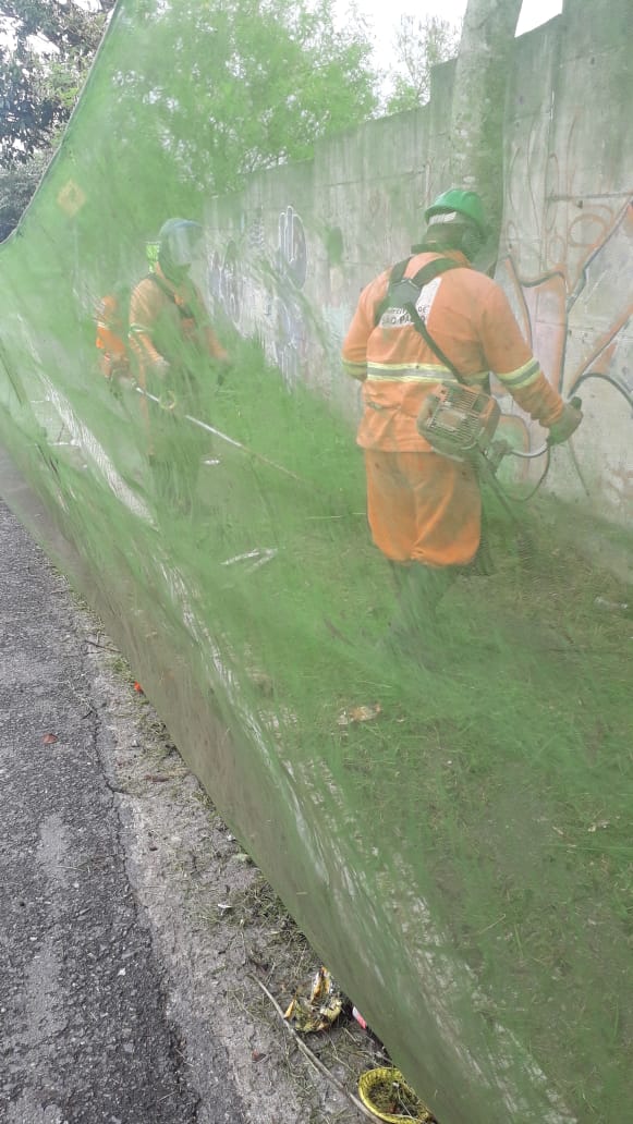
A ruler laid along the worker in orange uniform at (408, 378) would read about 1.7 m.
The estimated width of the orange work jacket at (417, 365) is 0.6 m.
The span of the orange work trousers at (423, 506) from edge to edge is 0.5 m.
